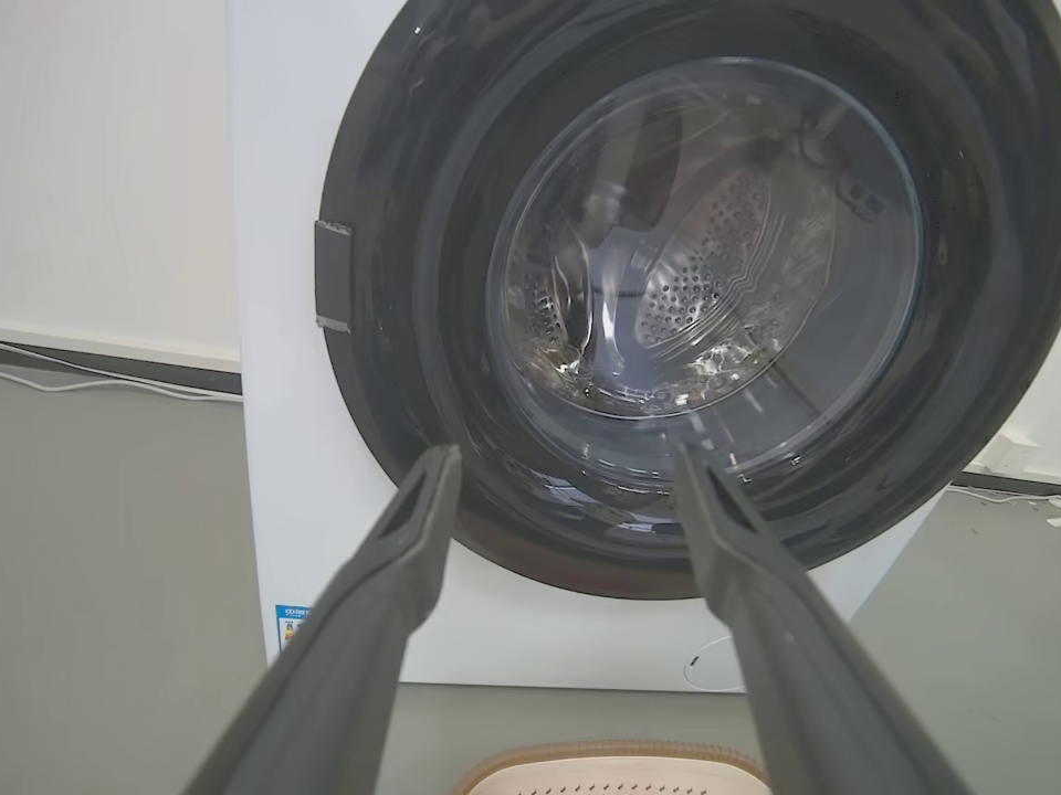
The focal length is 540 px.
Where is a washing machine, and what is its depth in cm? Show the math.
Position in the image: (643, 228)
Opposite edges: (242, 345), (1049, 345)
Apparent size = 1049 - 242 = 807 px
Actual size ~ 53.5 cm
Distance = focal length * actual size / apparent size = 540 * 53.5 / 807 = 35.8 cm
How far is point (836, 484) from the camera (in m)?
0.406
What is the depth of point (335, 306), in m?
0.301
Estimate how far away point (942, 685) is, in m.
0.688
